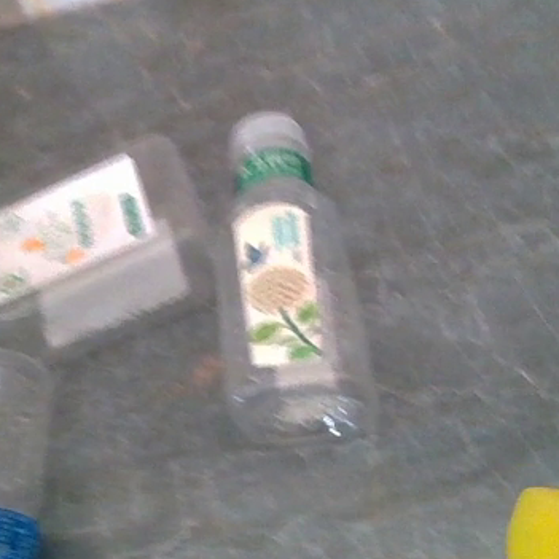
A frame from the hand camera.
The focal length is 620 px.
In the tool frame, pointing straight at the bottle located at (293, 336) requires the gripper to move down.
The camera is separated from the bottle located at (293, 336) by 240 mm.
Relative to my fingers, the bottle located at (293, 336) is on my right.
